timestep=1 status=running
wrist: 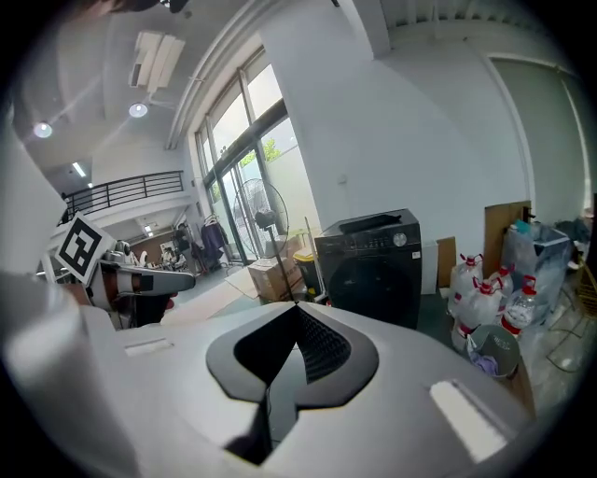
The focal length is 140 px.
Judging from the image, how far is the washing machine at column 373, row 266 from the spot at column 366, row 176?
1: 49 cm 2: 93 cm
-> 2: 93 cm
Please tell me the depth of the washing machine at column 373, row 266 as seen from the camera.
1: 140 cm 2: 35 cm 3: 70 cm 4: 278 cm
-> 3: 70 cm
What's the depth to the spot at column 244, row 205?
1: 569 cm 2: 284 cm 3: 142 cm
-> 2: 284 cm
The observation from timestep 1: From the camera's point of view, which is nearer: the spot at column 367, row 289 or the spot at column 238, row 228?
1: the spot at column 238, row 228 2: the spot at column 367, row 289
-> 2: the spot at column 367, row 289
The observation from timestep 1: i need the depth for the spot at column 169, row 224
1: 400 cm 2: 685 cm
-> 1: 400 cm
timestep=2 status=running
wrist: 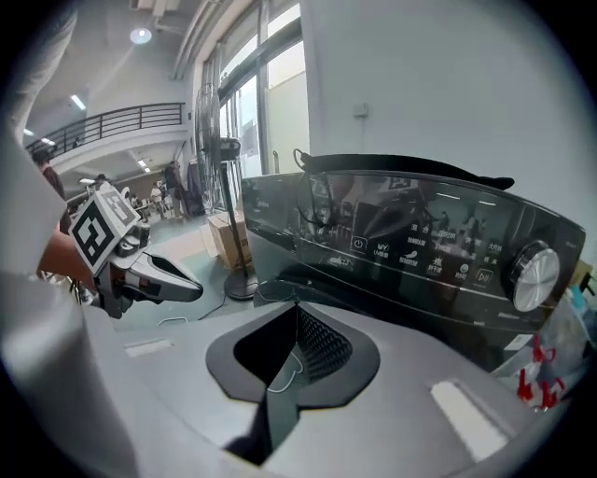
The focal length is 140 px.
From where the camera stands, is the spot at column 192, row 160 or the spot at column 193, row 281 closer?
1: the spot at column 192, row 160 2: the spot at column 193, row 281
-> 2: the spot at column 193, row 281
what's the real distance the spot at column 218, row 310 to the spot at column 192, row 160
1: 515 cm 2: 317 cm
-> 2: 317 cm
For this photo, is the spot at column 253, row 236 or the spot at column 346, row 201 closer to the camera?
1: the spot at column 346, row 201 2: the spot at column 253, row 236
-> 1: the spot at column 346, row 201
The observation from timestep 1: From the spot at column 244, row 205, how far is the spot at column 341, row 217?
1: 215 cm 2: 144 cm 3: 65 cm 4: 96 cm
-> 1: 215 cm
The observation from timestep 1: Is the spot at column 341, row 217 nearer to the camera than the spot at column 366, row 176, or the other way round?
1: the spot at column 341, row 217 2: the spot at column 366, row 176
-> 2: the spot at column 366, row 176
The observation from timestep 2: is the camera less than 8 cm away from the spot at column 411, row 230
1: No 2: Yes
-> 1: No
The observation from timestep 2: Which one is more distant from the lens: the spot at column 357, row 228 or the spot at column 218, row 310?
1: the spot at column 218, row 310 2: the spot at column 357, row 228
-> 1: the spot at column 218, row 310
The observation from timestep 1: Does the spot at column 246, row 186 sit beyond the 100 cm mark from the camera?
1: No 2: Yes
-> 2: Yes
